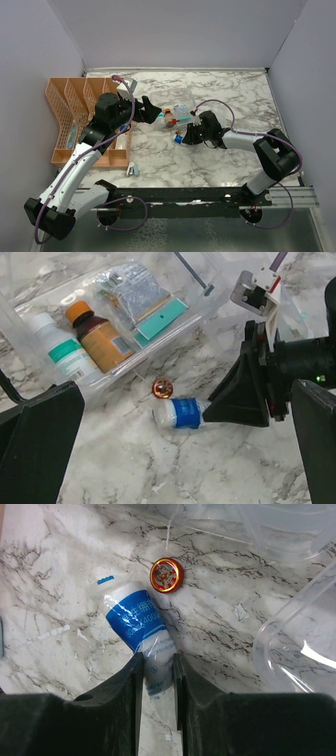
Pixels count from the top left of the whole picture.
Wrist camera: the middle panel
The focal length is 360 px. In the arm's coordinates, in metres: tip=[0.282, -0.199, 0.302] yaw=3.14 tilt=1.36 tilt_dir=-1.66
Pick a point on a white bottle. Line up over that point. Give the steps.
White bottle: pixel (62, 352)
Spot straight below the gripper: (93, 471)
Gap right in the image: about -0.051 m
Gap up in the image: about 0.111 m
Image right, in the arm's axes = (cos(yaw), sin(yaw)) = (cos(3.14), sin(3.14)) = (-1.000, 0.002)
Image up, in the arm's axes = (-sin(yaw), cos(yaw)) = (-0.002, -1.000)
Move = gap right * image right + gap up * image up = -0.051 * (-1.000, 0.002) + 0.111 * (-0.002, -1.000) = (0.051, -0.111) m
Goal = tip + move = (0.282, -0.199) + (0.051, -0.111) = (0.333, -0.310) m
Length of the move = sqrt(0.051^2 + (-0.111)^2) = 0.122 m
Lined up to begin with (within 0.02 m)? 0.122 >= 0.02, so no
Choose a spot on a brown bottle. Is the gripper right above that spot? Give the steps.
Brown bottle: pixel (99, 337)
Spot straight below the gripper: (93, 471)
Gap right in the image: about -0.015 m
Gap up in the image: about 0.136 m
Image right, in the arm's axes = (cos(yaw), sin(yaw)) = (cos(3.14), sin(3.14)) = (-1.000, 0.002)
Image up, in the arm's axes = (-sin(yaw), cos(yaw)) = (-0.002, -1.000)
Move = gap right * image right + gap up * image up = -0.015 * (-1.000, 0.002) + 0.136 * (-0.002, -1.000) = (0.015, -0.136) m
Goal = tip + move = (0.282, -0.199) + (0.015, -0.136) = (0.297, -0.335) m
Length of the move = sqrt(0.015^2 + (-0.136)^2) = 0.137 m
Lined up (within 0.02 m)? 0.137 >= 0.02, so no
